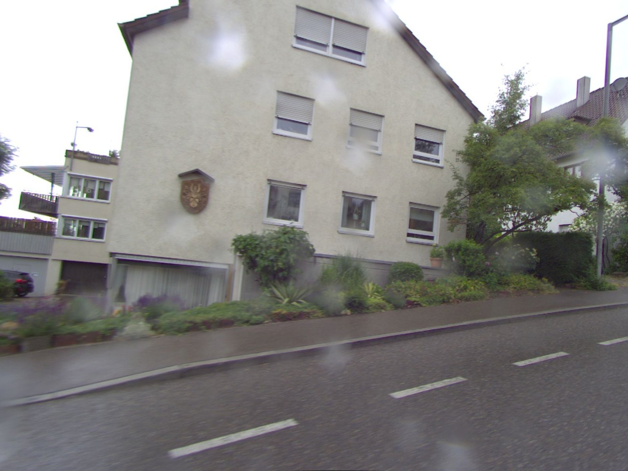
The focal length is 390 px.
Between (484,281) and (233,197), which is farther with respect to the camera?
(233,197)

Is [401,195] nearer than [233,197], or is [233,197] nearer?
[233,197]

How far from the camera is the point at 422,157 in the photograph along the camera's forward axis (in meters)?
13.1

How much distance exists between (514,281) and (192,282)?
8.90 m

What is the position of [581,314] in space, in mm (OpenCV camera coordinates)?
(5235, 1485, 7242)

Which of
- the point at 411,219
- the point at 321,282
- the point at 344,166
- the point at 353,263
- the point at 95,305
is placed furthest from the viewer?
the point at 411,219

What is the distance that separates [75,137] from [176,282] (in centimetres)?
2135

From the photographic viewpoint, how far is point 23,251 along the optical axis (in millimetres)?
25696

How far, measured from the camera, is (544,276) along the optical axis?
11.9 metres

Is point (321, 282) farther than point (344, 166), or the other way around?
point (344, 166)

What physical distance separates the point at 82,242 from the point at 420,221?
75.6 feet

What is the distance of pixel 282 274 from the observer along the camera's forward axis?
8.79m

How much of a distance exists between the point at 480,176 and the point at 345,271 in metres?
4.71

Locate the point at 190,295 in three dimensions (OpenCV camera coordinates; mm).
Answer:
(-3544, 1661, 11374)

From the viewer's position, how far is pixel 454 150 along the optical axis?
1324 centimetres

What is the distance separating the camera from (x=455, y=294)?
8501 mm

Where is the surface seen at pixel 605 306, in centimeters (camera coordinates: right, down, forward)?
(637, 149, 803)

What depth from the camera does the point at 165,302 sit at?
679cm

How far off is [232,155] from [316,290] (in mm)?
5860

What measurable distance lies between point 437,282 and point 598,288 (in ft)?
19.0

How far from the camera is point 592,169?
1122cm

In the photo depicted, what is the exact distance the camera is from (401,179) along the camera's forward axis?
12.8 metres

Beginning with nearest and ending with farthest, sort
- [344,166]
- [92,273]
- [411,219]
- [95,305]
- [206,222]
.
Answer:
1. [95,305]
2. [206,222]
3. [344,166]
4. [411,219]
5. [92,273]
